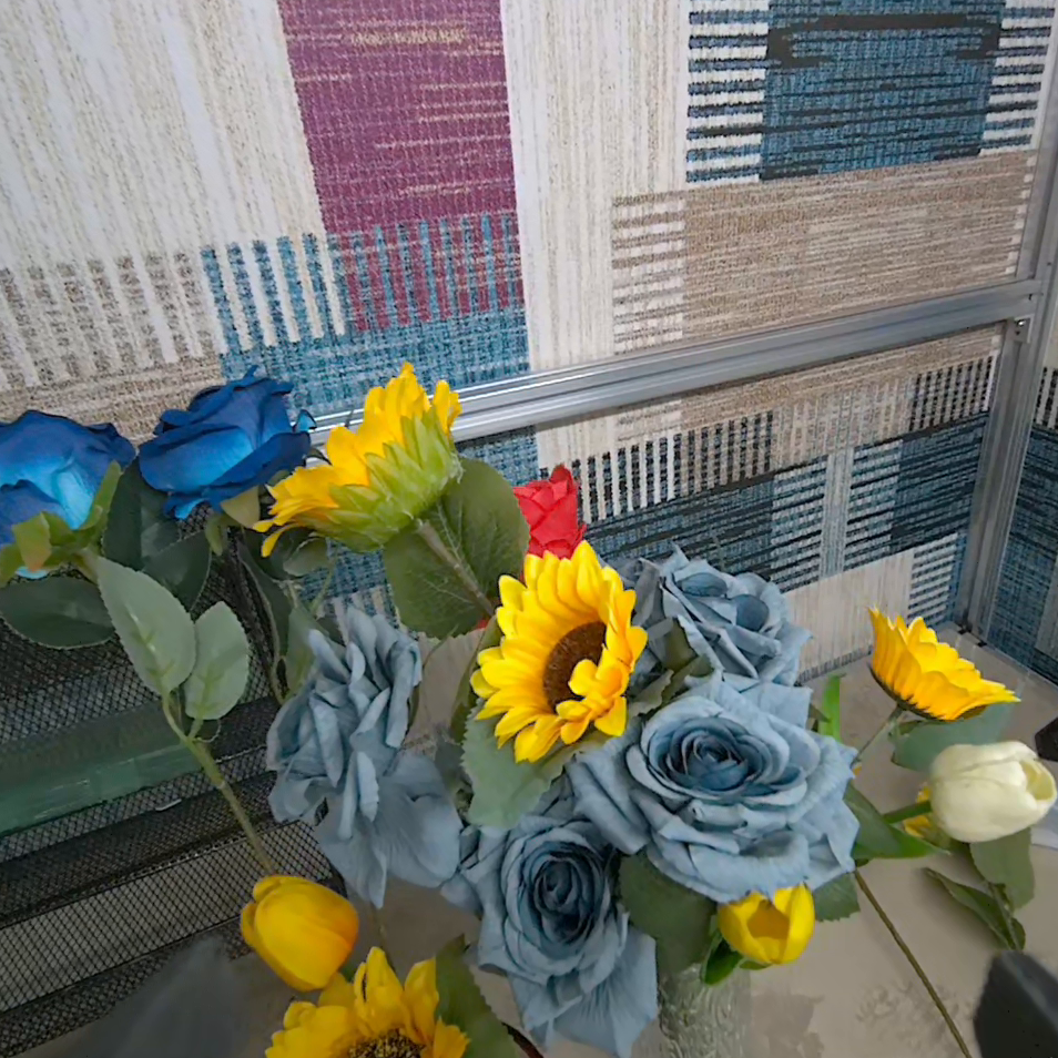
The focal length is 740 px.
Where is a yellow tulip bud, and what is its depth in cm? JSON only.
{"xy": [296, 922], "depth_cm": 28.4}
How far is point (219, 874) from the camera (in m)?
0.571
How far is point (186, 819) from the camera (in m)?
0.586
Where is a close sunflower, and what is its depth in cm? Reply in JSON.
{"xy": [363, 496], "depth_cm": 26.4}
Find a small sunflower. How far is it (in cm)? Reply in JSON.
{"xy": [562, 607], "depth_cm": 27.5}
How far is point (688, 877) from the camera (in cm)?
22.9
